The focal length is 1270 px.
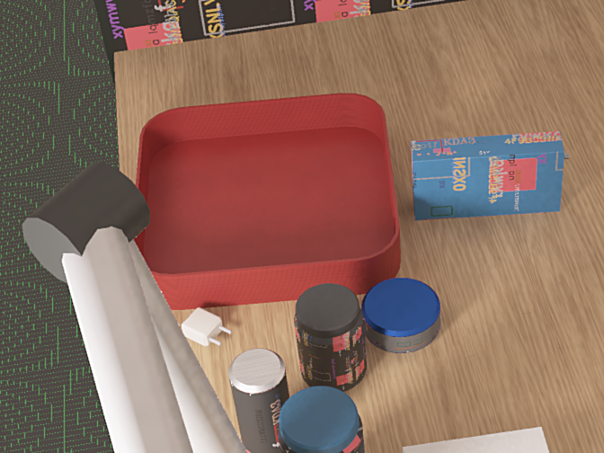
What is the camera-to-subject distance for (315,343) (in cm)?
126.1

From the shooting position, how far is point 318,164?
1574mm

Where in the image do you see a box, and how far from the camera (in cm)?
(487, 175), 144.3 cm

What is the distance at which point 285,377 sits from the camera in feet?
3.88

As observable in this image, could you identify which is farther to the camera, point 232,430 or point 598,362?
point 598,362

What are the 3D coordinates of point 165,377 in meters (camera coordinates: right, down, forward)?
(-0.089, 0.099, 0.836)

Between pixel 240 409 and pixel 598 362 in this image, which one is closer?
pixel 240 409

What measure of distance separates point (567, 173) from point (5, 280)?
4.840 feet

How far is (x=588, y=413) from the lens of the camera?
1273 mm

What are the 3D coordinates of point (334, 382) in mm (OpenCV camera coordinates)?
(34, 160, 1299)

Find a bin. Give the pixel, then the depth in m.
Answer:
[268, 199], 1.536 m

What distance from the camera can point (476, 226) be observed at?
147.7cm

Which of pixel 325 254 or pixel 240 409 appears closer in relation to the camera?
pixel 240 409

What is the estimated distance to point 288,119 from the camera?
1.61 metres

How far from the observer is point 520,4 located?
1.79 m

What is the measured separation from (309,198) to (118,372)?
0.73 metres

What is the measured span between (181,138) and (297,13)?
285 mm

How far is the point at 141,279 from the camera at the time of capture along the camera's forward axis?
0.92 metres

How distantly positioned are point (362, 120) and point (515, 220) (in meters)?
0.25
